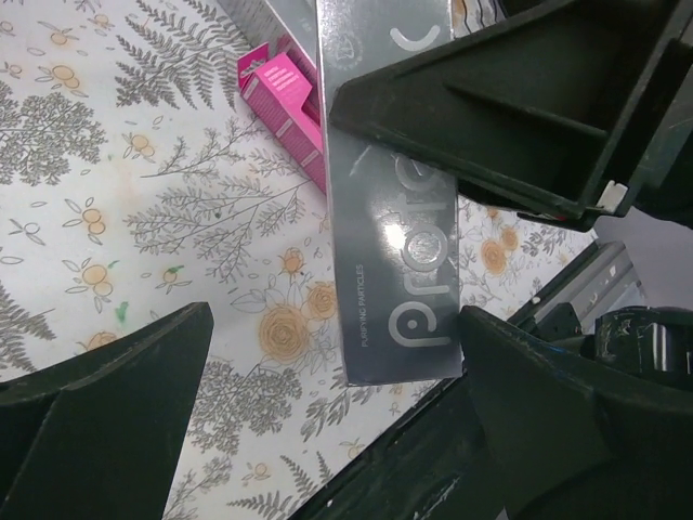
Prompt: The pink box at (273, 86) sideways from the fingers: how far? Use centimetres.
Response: left by 4.8

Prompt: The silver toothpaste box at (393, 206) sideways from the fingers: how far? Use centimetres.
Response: right by 1.9

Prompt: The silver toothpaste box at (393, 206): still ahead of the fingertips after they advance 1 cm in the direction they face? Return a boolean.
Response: true

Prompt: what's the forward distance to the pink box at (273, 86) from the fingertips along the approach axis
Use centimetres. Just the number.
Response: 21.8

